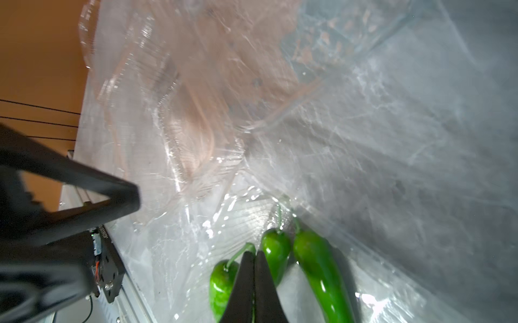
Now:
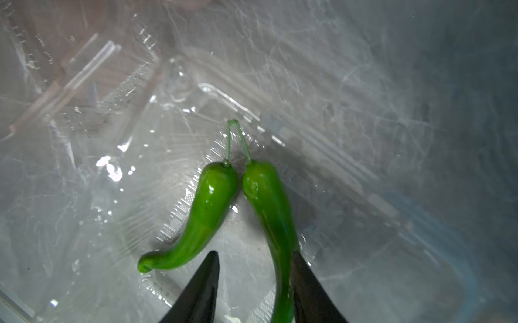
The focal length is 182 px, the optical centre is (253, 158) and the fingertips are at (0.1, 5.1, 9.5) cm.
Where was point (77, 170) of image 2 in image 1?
[190, 225]
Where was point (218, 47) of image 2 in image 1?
[284, 136]
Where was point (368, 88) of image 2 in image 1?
[447, 165]
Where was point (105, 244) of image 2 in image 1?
[204, 284]
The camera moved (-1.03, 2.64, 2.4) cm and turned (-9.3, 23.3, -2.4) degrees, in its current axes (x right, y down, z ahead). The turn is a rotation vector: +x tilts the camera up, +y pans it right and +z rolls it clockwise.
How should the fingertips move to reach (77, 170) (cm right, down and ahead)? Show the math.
In image 1: (190, 225)
Lens distortion: small, but non-square pixels can throw off triangulation
Estimated depth ≈ 14.9 cm
Right of the camera = (x - centre x) * depth / focal length = (77 - 253) * 14.9 / 182 = -14.4 cm
Down from the camera = (y - centre y) * depth / focal length = (170 - 158) * 14.9 / 182 = 1.0 cm
Offset = (right, down, depth) - fingertips = (-14.4, 1.0, 14.9) - (0.1, 5.1, 9.5) = (-14.5, -4.1, 5.4) cm
Is that point where the fingertips would close? no
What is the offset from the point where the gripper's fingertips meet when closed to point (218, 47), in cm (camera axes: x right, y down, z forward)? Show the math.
In image 1: (284, 136)
Lens distortion: small, but non-square pixels can throw off triangulation
Estimated depth ≈ 11.9 cm
Right of the camera ≈ -2.3 cm
Down from the camera ≈ -6.8 cm
Offset = (right, down, depth) - fingertips = (-2.3, -6.8, 11.9) - (0.1, 5.1, 9.5) = (-2.4, -11.9, 2.4) cm
Is that point where the fingertips would close? no
